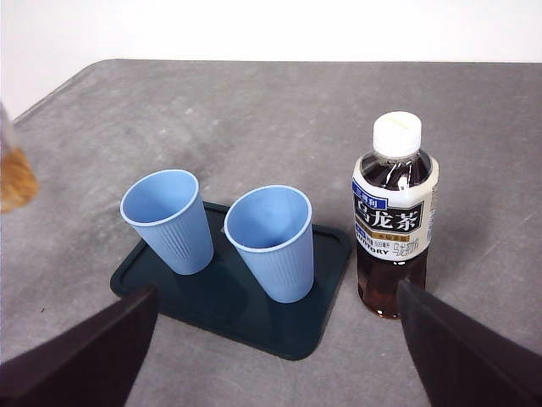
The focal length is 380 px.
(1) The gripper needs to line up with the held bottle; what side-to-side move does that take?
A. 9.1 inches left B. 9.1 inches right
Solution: A. 9.1 inches left
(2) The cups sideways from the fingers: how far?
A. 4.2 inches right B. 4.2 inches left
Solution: B. 4.2 inches left
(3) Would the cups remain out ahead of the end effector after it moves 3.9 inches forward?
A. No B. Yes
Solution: B. Yes
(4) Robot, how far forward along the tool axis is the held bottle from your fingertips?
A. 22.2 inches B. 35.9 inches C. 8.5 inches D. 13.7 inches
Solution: C. 8.5 inches
